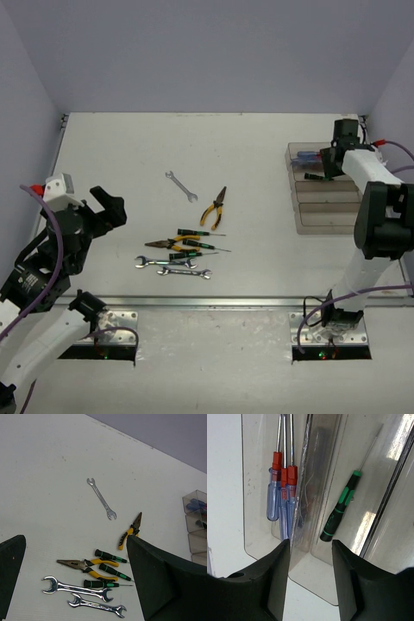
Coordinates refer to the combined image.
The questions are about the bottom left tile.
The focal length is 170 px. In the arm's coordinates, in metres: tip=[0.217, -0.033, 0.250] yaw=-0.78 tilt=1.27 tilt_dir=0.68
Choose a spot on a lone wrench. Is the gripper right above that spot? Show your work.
Lone wrench: pixel (101, 498)
Going straight down, the gripper lands at: (38, 566)
Offset right in the picture ≈ 0.167 m
Offset up in the picture ≈ 0.204 m
Picture right, in the arm's axes = (cos(yaw), sin(yaw)) = (cos(-0.78), sin(-0.78)) = (0.711, -0.703)
Picture up, in the arm's axes = (-sin(yaw), cos(yaw)) = (0.703, 0.711)
Move = offset right * picture right + offset up * picture up = 0.167 * (0.711, -0.703) + 0.204 * (0.703, 0.711) = (0.262, 0.028) m
Target = tip + move = (0.217, -0.033) + (0.262, 0.028) = (0.479, -0.005) m
Distance to move = sqrt(0.262^2 + 0.028^2) = 0.263 m
Lined up (within 0.02 m)? 0.263 >= 0.02, so no
